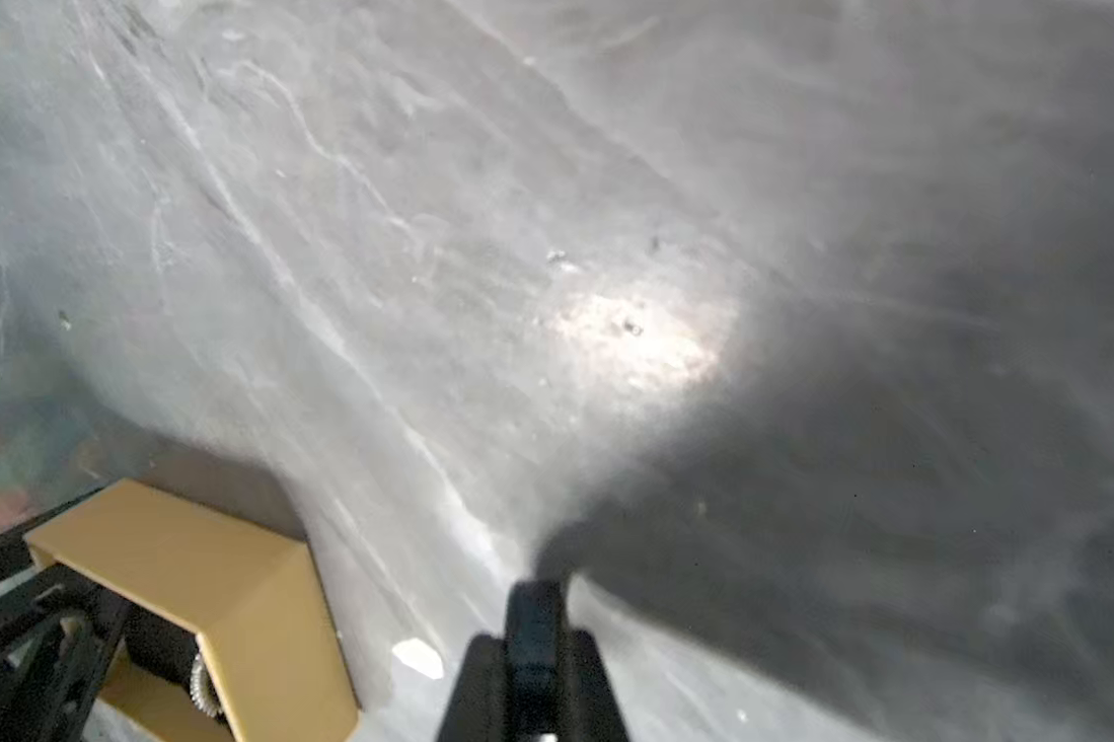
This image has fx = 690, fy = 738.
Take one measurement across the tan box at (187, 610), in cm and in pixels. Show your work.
True size: about 8.7 cm
Edge pixels: (59, 515), (351, 732)
Size in pixels = sqrt((351 - 59)^2 + (732 - 515)^2) = 364 px
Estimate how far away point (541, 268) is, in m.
0.089
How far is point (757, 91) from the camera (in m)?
0.068
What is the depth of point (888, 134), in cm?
6.3
